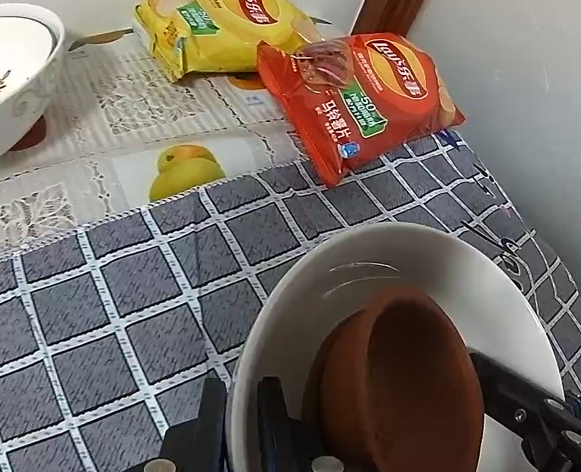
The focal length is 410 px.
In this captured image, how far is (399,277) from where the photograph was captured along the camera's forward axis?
0.451 feet

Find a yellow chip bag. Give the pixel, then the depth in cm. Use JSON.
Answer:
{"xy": [221, 35], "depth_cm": 30.9}

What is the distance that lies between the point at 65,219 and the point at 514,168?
52.0 cm

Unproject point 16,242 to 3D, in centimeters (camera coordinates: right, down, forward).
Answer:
(-16.1, -0.1, 20.0)

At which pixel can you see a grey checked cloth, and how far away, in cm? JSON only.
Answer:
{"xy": [89, 317], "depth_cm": 19.4}

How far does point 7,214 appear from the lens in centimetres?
20.5

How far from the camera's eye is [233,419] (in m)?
0.08

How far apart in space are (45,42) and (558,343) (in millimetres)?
481

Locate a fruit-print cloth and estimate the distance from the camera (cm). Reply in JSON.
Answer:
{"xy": [17, 212], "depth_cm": 20.8}

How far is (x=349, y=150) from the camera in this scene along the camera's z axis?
0.932 feet

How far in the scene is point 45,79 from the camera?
0.21 m

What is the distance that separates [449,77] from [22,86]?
1.721ft

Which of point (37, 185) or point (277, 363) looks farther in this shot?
point (37, 185)

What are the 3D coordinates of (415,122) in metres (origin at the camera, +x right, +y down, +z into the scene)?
(0.107, -0.098, 0.324)

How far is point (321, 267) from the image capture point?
112mm

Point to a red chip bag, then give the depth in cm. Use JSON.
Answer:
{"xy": [365, 100], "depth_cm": 29.8}

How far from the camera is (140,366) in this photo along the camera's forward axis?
188 millimetres

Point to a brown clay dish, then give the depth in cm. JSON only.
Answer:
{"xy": [411, 390], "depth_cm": 12.7}

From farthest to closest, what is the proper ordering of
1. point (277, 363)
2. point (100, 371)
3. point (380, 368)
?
point (100, 371) > point (380, 368) > point (277, 363)

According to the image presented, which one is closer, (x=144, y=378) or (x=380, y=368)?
(x=380, y=368)

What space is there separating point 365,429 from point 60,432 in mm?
156

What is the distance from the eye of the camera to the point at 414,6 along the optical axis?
19.86 inches
